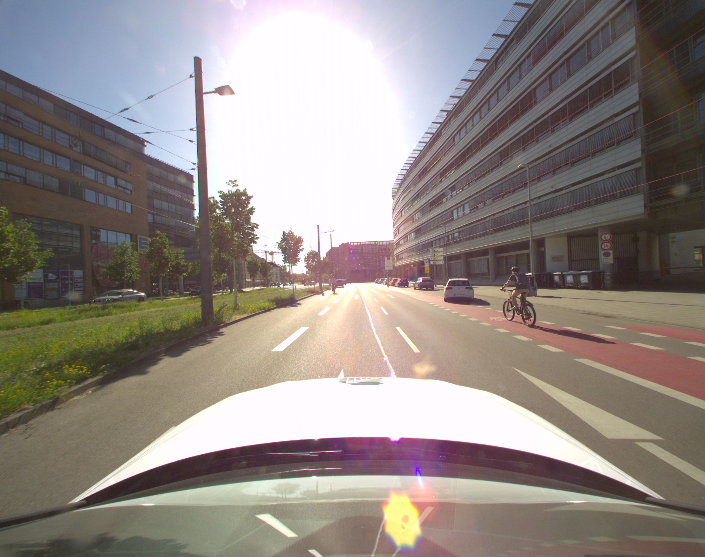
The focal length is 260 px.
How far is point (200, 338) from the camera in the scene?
7.30 m

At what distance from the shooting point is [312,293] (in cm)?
2672

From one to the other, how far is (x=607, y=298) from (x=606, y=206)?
308 inches

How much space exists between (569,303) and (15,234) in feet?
93.8

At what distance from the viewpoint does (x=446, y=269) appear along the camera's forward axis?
41.7 meters

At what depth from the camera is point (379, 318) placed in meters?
10.3

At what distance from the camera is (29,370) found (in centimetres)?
452

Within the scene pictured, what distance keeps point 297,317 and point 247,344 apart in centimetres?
437

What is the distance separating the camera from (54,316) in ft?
47.6

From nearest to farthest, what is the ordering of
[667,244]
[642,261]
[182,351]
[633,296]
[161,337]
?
[182,351] < [161,337] < [633,296] < [642,261] < [667,244]

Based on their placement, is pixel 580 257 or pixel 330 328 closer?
pixel 330 328

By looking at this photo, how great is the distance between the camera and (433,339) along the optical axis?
6.54 metres

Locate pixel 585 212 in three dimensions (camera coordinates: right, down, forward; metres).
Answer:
(16.15, -4.49, 18.68)

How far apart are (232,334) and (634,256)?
30.1 metres

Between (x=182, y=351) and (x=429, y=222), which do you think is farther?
(x=429, y=222)

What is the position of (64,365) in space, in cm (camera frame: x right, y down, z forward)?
(-552, 164, 496)

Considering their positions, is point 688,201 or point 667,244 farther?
point 667,244

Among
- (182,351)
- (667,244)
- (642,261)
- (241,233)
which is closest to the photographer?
(182,351)

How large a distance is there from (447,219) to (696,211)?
83.4 feet

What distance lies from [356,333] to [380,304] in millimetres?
8138

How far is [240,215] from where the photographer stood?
12.7 m

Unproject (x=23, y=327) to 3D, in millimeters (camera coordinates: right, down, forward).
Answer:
(-15126, 2240, 11958)

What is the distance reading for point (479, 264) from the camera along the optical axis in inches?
1311
